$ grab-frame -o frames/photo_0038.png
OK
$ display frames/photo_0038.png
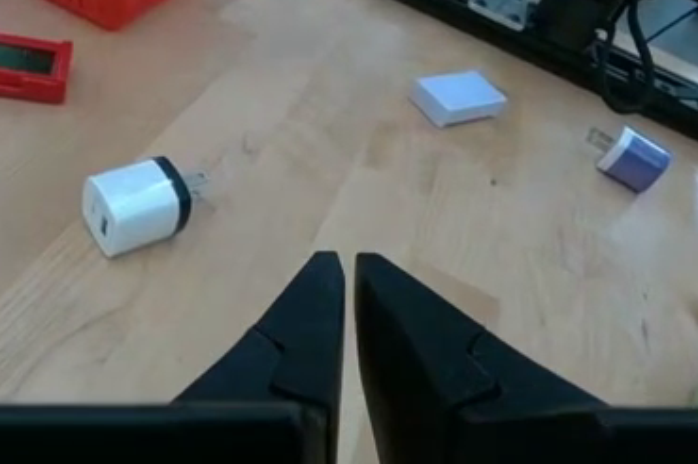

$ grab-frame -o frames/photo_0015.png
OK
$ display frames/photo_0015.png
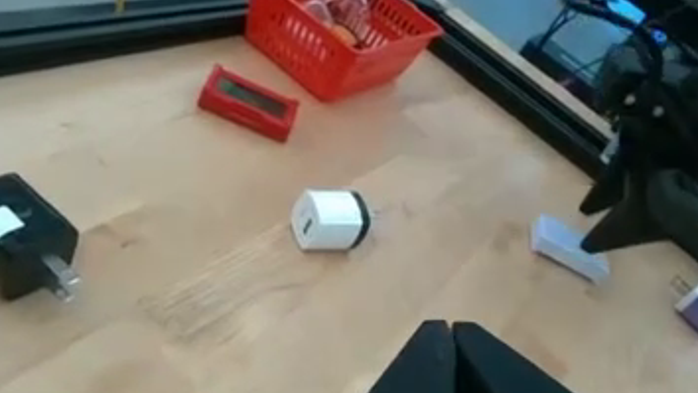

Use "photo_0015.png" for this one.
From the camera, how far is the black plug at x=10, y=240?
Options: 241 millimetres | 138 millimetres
241 millimetres

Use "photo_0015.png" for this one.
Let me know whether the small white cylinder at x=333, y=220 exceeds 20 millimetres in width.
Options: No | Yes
Yes

